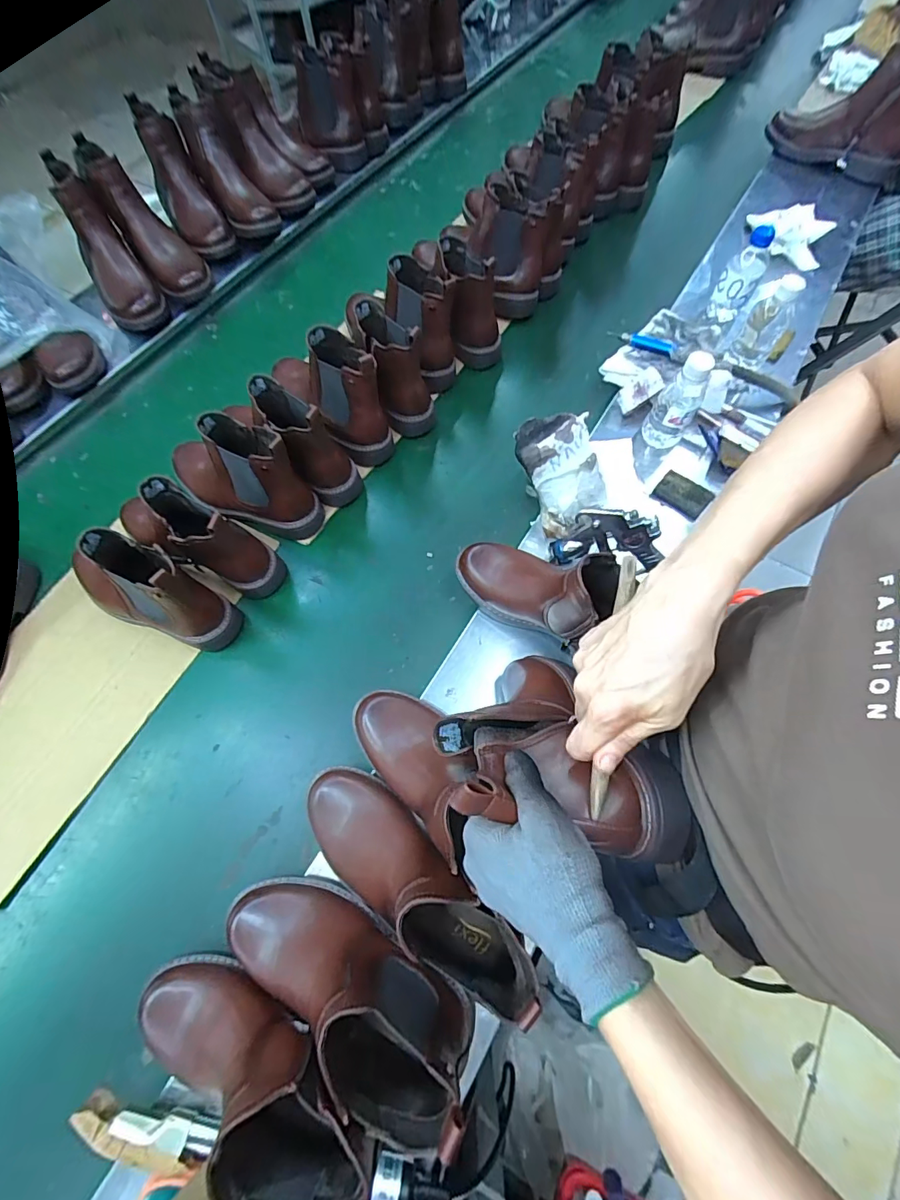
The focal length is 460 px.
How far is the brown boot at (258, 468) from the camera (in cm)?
64.0
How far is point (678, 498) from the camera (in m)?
0.640
